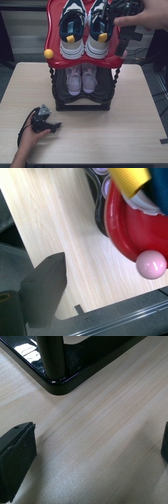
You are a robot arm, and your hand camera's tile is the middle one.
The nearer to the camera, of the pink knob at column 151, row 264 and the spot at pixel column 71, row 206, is the pink knob at column 151, row 264.
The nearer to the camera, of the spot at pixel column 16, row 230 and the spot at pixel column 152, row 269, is the spot at pixel column 152, row 269.
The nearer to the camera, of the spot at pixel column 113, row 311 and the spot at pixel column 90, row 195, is the spot at pixel column 90, row 195.
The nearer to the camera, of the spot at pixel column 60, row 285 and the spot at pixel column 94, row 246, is the spot at pixel column 60, row 285.
